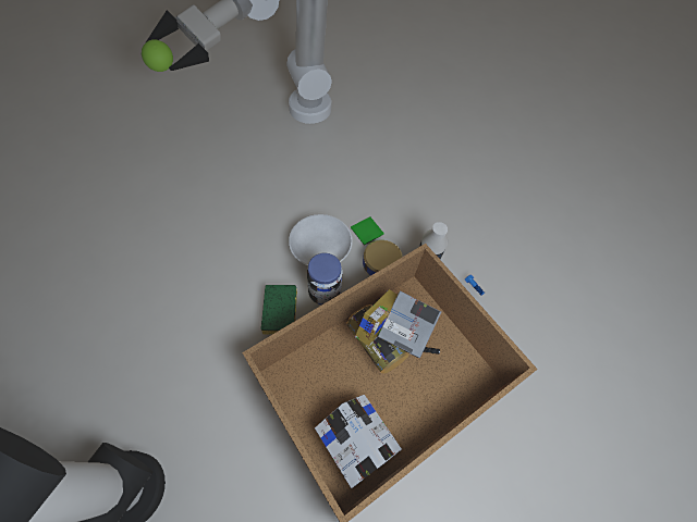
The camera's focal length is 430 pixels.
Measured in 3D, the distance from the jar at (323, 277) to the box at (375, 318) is 5.4 inches.
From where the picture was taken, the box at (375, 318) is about 28.5 inches away.
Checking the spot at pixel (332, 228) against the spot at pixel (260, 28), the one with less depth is the spot at pixel (332, 228).
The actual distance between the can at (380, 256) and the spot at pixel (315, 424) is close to 14.3 inches.
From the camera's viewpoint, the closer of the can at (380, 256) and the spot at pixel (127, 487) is the spot at pixel (127, 487).
